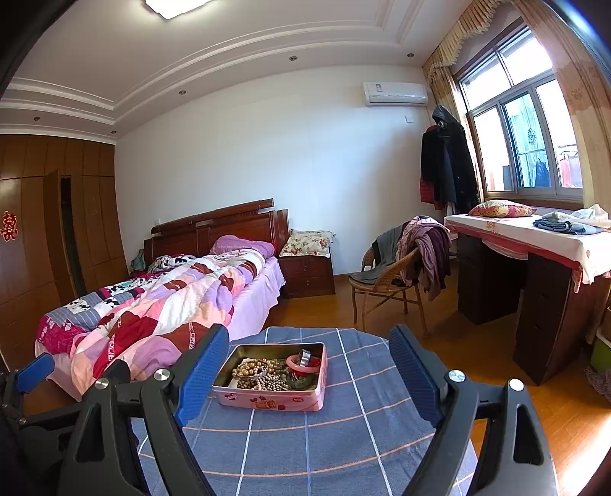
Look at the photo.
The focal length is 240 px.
> Compute the depth of the patchwork quilt @ [152, 305] in camera coordinates. In m, please.
0.94 m
> which is deeper the pink rectangular tin @ [267, 401] or the point at [341, 282]
the point at [341, 282]
> Does the point at [233, 107] appear deeper in the image than the blue checked cloth @ [324, 447]? (Y/N)
Y
> what is distance of the point at [484, 277] to the camera
In m, please.
1.24 m
> How far away does the point at [299, 290] sit from the point where this was shot? In m, please.
2.36 m
